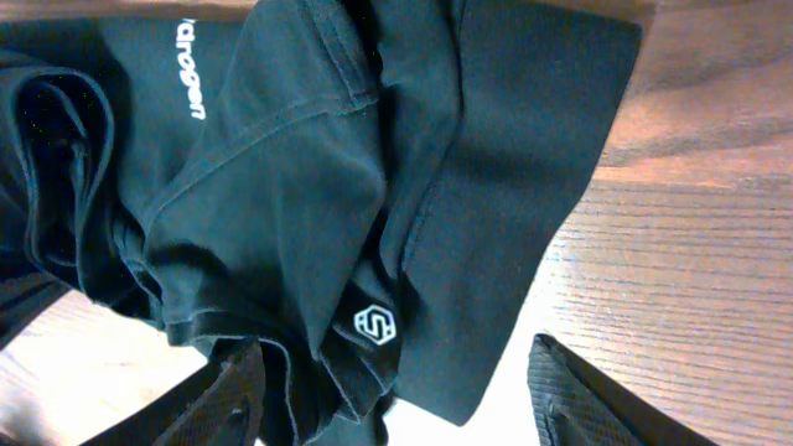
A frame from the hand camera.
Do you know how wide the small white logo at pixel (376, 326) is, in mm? approx. 16 millimeters
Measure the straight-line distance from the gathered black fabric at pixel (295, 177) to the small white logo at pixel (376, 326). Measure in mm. approx. 76 millimeters
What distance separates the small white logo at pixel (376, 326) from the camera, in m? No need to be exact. approx. 0.18 meters
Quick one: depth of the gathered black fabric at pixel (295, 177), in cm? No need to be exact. approx. 18 centimeters
